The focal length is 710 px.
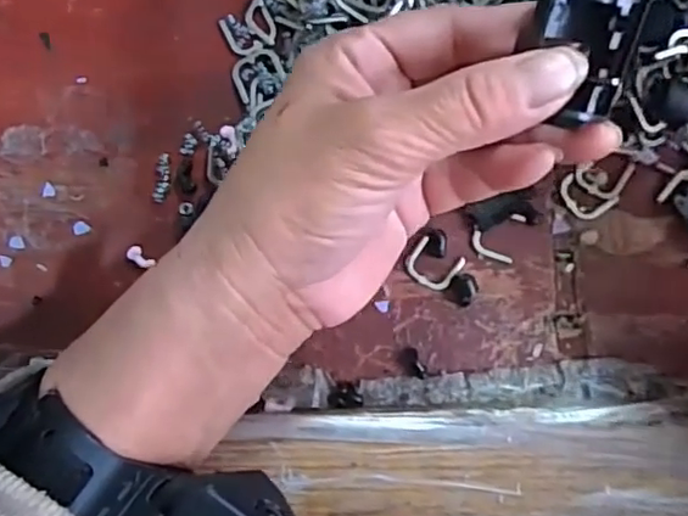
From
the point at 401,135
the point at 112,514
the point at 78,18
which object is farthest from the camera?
the point at 78,18

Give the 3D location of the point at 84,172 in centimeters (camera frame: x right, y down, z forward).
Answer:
(-10.0, -3.3, 25.9)

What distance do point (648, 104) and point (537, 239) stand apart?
6.0cm

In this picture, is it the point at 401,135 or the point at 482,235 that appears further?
the point at 482,235

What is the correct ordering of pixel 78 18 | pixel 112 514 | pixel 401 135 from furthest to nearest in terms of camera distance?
pixel 78 18 > pixel 112 514 > pixel 401 135

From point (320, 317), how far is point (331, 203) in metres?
0.041

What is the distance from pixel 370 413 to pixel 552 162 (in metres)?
0.113

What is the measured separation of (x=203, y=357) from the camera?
0.193m

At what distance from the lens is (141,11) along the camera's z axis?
0.258 metres

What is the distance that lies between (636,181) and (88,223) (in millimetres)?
206

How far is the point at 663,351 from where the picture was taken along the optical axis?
288 millimetres

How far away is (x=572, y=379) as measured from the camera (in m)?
0.281

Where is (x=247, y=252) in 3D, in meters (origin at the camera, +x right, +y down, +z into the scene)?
(-0.026, -0.001, 0.184)

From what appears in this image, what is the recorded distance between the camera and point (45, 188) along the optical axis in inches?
10.07

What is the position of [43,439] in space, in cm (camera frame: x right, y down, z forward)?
(-8.5, 5.1, 18.8)

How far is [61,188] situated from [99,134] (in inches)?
1.00

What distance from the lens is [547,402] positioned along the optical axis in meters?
0.278

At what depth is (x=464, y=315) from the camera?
0.914 ft

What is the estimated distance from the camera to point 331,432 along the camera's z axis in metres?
0.260

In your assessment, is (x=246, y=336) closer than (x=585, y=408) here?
Yes

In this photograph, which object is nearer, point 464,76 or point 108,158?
point 464,76

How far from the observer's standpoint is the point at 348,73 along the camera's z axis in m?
0.200

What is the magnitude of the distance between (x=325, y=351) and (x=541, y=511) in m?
0.094
